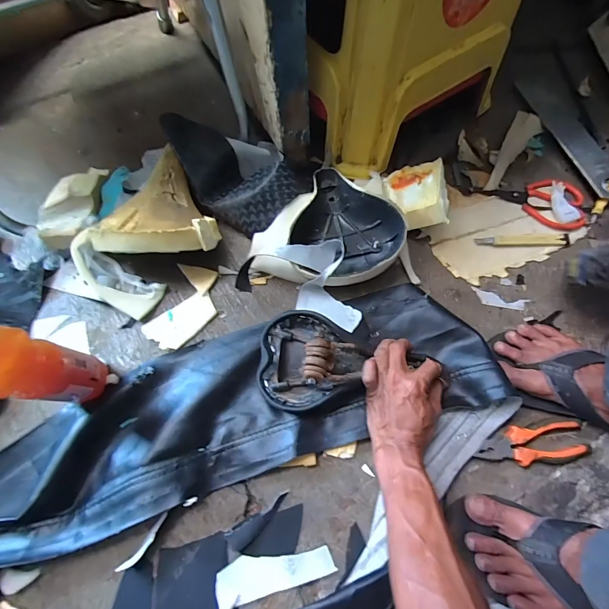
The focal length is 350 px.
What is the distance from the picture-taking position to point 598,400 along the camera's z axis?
0.444m

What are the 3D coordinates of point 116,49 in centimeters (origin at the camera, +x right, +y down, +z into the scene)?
(-40.1, -54.4, 74.0)

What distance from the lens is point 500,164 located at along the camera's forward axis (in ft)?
1.994

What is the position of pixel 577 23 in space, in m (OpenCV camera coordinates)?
(0.585, -0.603, 0.744)

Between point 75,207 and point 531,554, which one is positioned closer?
point 531,554

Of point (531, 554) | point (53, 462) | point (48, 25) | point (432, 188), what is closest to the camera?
point (531, 554)

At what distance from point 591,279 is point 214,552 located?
58.4cm

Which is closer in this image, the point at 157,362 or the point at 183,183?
the point at 157,362

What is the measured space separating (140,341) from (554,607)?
611mm

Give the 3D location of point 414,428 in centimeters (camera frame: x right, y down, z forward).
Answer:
(13.3, 15.0, 42.0)

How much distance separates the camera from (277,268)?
554 millimetres

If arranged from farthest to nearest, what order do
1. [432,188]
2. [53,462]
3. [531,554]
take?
[432,188], [53,462], [531,554]

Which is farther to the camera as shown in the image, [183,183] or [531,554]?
[183,183]

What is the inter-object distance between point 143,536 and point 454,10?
0.788 m

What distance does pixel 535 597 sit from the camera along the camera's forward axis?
0.391 meters

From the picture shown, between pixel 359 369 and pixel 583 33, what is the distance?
2.908ft

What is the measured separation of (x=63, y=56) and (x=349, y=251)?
758 millimetres

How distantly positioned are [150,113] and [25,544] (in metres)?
0.717

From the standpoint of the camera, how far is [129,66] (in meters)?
0.733

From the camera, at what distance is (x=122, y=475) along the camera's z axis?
1.458 feet

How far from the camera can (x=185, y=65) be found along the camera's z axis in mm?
731

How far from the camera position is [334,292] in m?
0.549

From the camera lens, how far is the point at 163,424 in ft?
1.538
